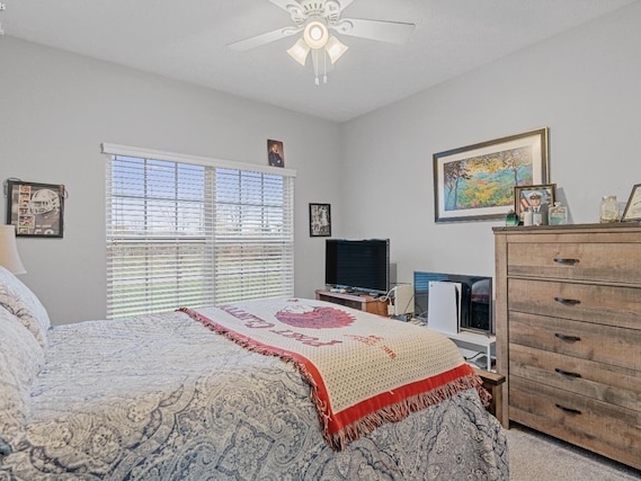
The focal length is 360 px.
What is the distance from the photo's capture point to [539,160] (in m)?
2.70

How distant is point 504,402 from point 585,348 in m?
0.65

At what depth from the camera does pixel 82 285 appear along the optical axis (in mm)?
2845

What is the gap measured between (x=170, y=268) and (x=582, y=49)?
3610 mm

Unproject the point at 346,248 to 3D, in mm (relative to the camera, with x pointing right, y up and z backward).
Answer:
(273, -84, -3813)

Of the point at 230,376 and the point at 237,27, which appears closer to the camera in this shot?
the point at 230,376

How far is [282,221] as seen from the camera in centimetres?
402

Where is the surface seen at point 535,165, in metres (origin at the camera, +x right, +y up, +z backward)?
(1.62, 0.57, -2.72)

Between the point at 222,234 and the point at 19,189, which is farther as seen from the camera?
the point at 222,234

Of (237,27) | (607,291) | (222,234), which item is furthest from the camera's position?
(222,234)

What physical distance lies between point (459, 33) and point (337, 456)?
8.86ft

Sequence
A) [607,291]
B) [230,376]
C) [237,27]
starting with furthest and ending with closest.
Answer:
[237,27], [607,291], [230,376]

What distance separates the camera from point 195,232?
135 inches

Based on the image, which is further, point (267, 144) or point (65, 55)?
point (267, 144)

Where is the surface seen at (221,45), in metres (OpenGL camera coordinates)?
(-0.74, 1.45, -2.70)

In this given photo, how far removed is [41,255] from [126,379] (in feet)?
6.84

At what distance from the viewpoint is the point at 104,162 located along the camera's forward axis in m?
2.94

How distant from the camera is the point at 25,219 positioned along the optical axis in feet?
8.55

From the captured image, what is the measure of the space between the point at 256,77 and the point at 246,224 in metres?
1.41

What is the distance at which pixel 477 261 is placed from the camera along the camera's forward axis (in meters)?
3.07

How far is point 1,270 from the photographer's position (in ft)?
5.51

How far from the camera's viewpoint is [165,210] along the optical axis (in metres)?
3.26

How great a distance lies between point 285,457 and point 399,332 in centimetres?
76
